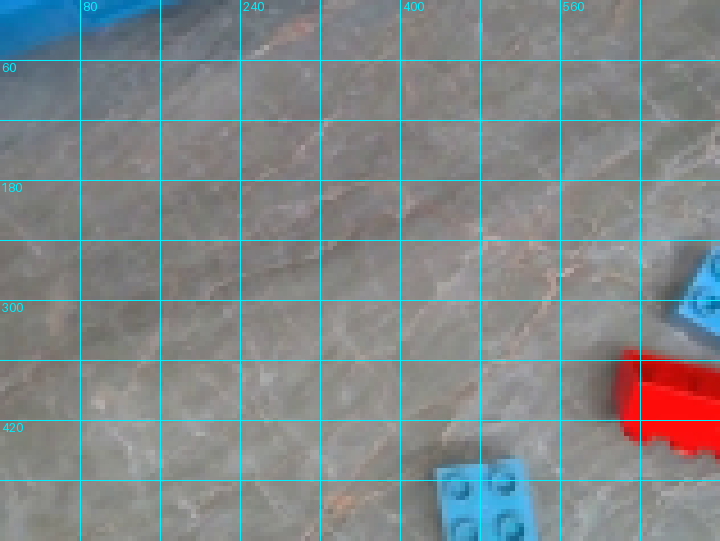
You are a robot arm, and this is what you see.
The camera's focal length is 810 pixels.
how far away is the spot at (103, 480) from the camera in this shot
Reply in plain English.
Roughly 32.8cm from the viewpoint.

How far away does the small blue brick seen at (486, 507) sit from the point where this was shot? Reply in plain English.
Roughly 30.0cm.

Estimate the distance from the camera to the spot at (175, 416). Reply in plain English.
Looks like 33.3cm.

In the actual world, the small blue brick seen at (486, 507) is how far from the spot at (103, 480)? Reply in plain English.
It comes to 15.1cm.

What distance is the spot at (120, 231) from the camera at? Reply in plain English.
It's about 35.3cm away.

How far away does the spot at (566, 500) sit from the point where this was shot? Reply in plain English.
I'd say 31.7cm.

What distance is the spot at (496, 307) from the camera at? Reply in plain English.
Depth: 33.6cm.

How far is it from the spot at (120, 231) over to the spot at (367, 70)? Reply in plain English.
I get 13.3cm.

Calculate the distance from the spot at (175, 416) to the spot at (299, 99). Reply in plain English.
Looks like 14.9cm.

